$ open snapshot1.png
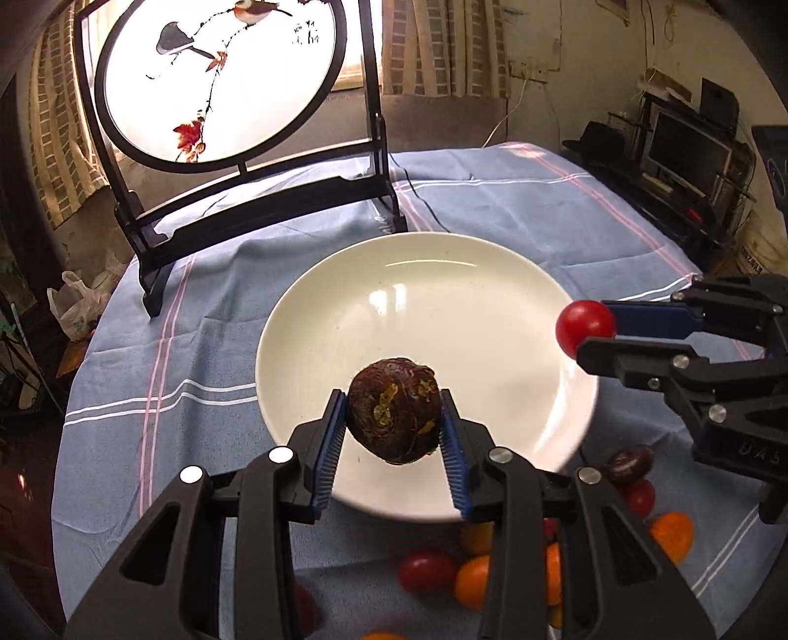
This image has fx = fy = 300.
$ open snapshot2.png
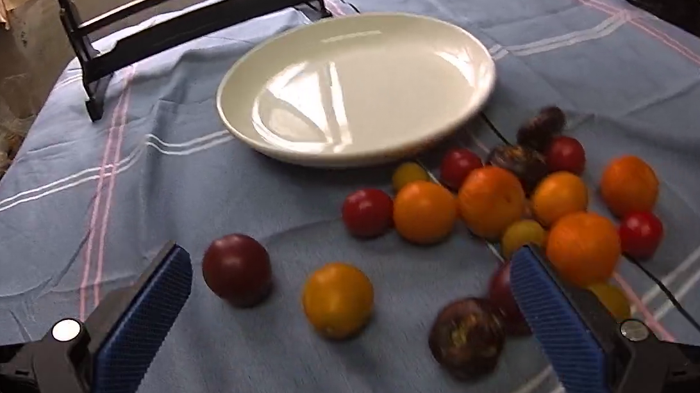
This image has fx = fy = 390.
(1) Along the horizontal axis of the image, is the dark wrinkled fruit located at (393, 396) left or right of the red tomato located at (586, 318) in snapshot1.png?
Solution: Left
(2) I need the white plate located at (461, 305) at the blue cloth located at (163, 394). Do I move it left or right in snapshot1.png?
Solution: Left
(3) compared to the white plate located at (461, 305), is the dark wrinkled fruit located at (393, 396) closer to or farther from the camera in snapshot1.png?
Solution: Closer
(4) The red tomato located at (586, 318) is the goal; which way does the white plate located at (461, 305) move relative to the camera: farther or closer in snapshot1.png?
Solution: Closer
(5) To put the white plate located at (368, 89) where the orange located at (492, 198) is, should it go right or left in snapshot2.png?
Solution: Right
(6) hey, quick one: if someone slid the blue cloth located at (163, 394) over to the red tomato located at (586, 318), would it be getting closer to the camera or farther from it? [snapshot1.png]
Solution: Closer
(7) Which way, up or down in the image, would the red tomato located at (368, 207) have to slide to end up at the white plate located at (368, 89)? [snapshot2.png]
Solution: Up
